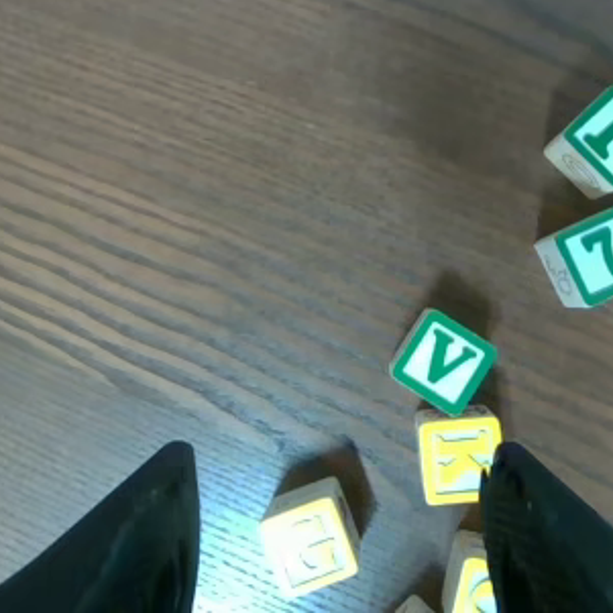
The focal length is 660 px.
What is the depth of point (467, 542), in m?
0.26
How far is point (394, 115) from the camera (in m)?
0.29
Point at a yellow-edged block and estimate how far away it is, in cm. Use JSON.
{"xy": [459, 440], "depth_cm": 24.5}
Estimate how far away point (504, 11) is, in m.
0.29
